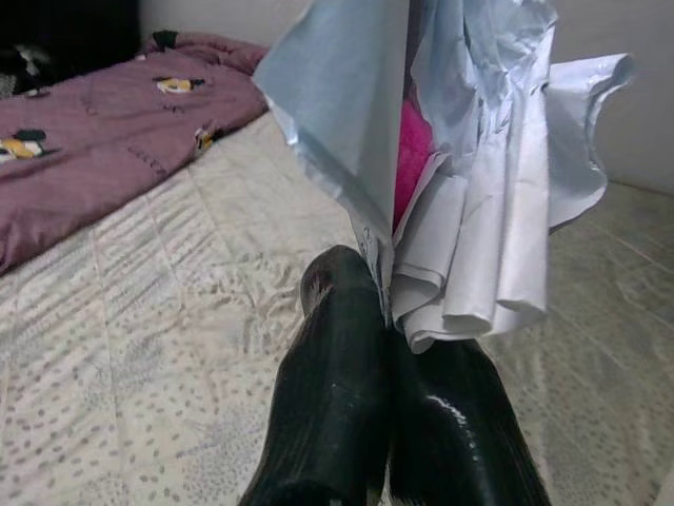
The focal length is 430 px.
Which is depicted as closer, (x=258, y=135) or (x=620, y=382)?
(x=620, y=382)

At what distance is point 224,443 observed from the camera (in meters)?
0.433

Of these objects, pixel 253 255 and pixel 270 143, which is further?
pixel 270 143

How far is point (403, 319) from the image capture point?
6.6 cm

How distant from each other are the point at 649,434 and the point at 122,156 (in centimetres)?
93.1

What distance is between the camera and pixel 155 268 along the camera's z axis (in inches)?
24.37

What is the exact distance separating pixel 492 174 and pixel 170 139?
0.922 meters

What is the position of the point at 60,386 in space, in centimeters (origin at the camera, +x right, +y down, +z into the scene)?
(-29.4, 14.6, 45.4)

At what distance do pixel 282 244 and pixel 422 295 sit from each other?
0.654m

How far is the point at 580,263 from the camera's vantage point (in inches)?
32.27

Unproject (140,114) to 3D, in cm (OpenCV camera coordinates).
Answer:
(-43.9, -30.1, 95.3)

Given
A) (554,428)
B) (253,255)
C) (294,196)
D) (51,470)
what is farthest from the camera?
(294,196)

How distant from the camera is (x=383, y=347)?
6.5 cm

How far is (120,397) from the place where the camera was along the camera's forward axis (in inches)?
17.85

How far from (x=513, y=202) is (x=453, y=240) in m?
0.011

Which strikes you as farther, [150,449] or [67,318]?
[67,318]

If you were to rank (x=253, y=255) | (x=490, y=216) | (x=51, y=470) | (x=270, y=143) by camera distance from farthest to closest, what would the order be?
(x=270, y=143), (x=253, y=255), (x=51, y=470), (x=490, y=216)

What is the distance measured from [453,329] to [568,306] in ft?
2.446

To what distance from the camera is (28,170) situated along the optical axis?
716 millimetres

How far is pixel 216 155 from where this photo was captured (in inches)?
36.22

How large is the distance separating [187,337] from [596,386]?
1.789 ft

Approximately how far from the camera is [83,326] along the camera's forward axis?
0.519 meters

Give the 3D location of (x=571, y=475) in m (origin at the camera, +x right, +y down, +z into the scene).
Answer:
(0.258, 0.249, 0.469)
